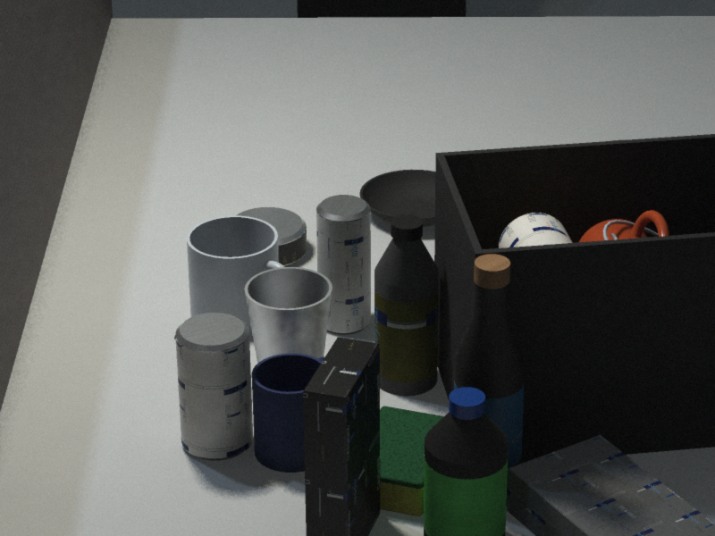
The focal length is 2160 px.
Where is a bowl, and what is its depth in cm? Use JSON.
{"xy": [402, 195], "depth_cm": 241.1}
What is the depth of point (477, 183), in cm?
203.0
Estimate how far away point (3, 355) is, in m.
2.052
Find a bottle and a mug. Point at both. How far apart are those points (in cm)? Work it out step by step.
Bottle: at (407, 311), depth ≈ 201.1 cm
Mug: at (281, 409), depth ≈ 191.3 cm
Gap across the image ≈ 14.2 cm
Depth gap = 201.1 - 191.3 = 9.8 cm
Distance = √(gap across the image² + depth gap²) = √(14.2² + 9.8²) = 17.3 cm
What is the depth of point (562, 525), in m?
1.813
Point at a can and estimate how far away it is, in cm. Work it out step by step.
Position in the image: (214, 386)
Edge pixels: (211, 312), (219, 460)
Size in pixels = √((219 - 211)² + (460 - 312)²) = 148 px
Physical size ≈ 13.4 cm
Distance from the camera = focal length · physical size / size in pixels = 2160 · 13.4 / 148 = 195.6 cm
